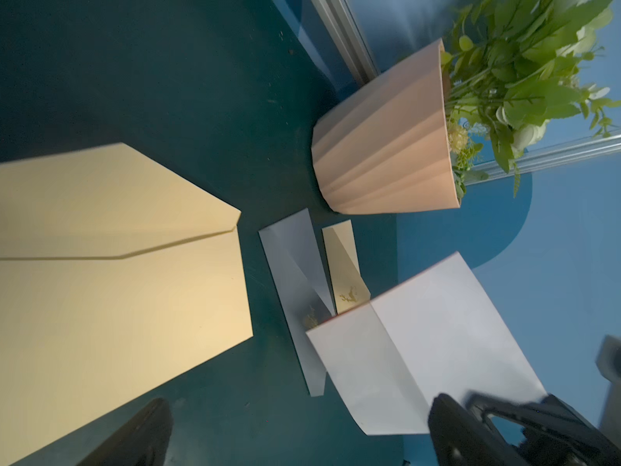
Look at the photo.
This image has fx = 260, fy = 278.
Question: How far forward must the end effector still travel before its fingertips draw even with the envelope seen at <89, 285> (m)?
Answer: Looks like 0.075 m.

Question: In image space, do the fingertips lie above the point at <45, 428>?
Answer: Yes.

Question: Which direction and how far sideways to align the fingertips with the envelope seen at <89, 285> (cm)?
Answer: Looks like 13.4 cm left.

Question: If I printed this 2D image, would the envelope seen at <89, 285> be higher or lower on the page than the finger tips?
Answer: The envelope seen at <89, 285> is higher in the 2D image.

